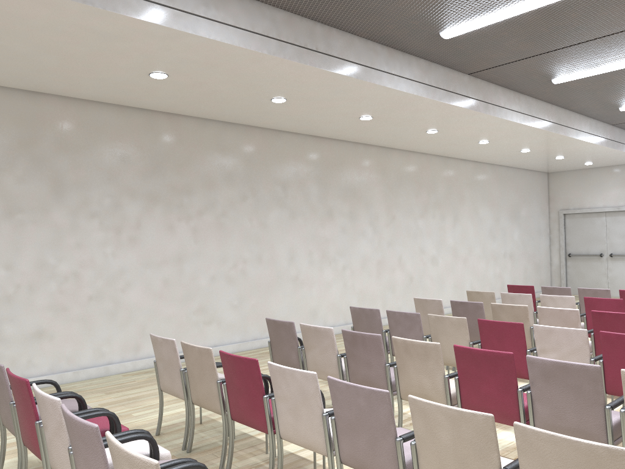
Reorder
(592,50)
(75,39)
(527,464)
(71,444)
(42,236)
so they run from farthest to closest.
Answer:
(592,50)
(42,236)
(75,39)
(71,444)
(527,464)

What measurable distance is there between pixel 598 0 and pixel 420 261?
6720 mm

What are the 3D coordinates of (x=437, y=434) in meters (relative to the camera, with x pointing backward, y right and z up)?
(-2.49, 0.58, -0.92)

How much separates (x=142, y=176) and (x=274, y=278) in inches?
106

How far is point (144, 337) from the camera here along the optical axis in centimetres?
730

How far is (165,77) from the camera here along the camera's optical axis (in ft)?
19.5

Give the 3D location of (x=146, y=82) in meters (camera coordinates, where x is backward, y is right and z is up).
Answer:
(-6.14, -1.89, 1.73)

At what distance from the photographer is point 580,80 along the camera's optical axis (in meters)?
8.21

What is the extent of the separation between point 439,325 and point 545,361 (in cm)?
205

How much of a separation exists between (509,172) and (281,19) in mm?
10220

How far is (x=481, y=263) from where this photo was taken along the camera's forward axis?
13.1 meters

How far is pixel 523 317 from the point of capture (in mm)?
6040

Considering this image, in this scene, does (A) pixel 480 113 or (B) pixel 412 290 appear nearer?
(A) pixel 480 113

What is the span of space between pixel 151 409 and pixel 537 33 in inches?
234

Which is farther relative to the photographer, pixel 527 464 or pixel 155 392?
pixel 155 392

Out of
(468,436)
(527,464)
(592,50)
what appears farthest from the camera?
(592,50)

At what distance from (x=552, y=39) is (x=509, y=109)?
2196mm

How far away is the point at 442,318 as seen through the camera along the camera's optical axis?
533cm

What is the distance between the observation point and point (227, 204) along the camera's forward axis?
8.25 metres

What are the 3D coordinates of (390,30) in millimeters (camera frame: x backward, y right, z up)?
(-6079, 881, 2299)

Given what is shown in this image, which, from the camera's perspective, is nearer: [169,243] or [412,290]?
[169,243]

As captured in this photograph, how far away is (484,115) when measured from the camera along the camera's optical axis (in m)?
8.15

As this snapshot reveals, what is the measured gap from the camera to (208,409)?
4.11m
